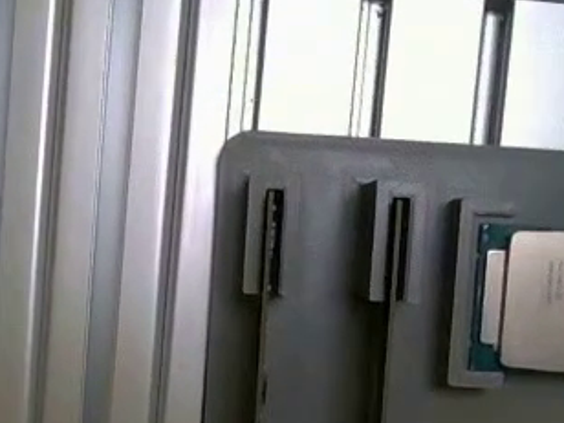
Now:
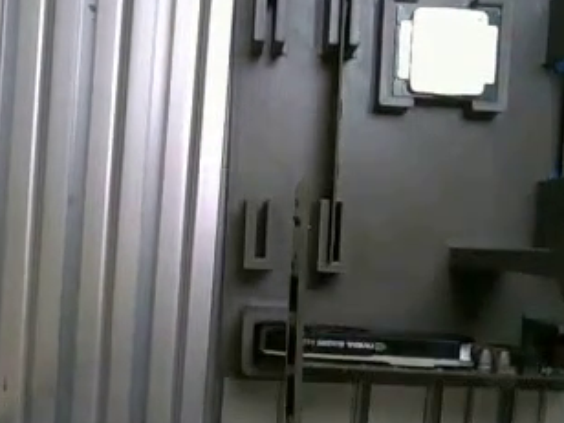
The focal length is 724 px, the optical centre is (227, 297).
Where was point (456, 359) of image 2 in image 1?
out of view
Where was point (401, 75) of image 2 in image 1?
[486, 338]
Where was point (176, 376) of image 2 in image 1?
out of view
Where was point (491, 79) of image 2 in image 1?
out of view
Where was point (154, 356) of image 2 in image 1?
out of view
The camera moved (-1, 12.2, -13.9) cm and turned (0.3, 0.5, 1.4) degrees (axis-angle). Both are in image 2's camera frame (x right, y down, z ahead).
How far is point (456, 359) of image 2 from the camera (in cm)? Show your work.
In image 1: out of view, so can't triangulate
Depth ≈ 30.4 cm
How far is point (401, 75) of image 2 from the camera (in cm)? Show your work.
In image 1: (486, 338)
Lens distortion: small
Corrected for the turn = (486, 338) rotated by (-0.3, -0.5, -1.4) degrees = (480, 335)
Shift in y = 335 − 75 = 260 px
Pixels from centre = 335 − 297 = 38 px
Depth = (focal length × move down − pixels from centre × move ahead) / shift = (724 × 12.2 − 38 × (-13.9)) / 260 = (8832.8 − (-528.2)) / 260 = 9361 / 260 = 36.0 cm
